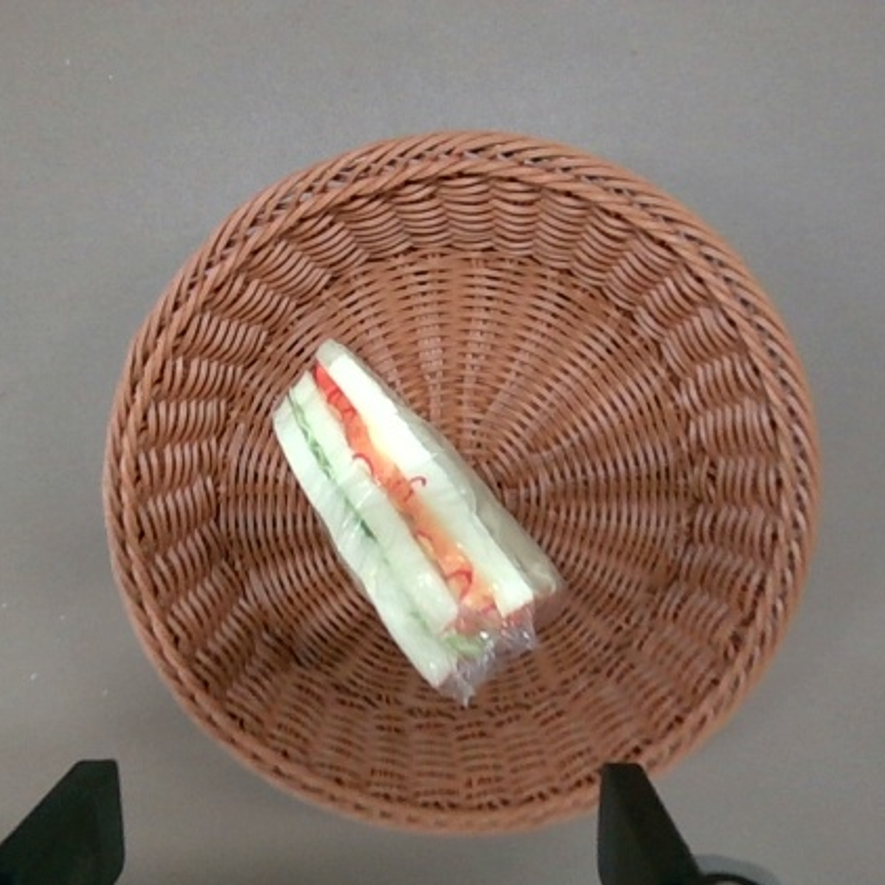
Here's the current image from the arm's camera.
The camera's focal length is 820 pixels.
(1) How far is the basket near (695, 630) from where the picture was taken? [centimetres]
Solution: 37 centimetres
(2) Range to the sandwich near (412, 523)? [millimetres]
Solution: 288 millimetres
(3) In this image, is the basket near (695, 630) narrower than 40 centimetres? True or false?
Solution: True
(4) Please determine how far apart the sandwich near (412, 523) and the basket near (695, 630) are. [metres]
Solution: 0.16 metres
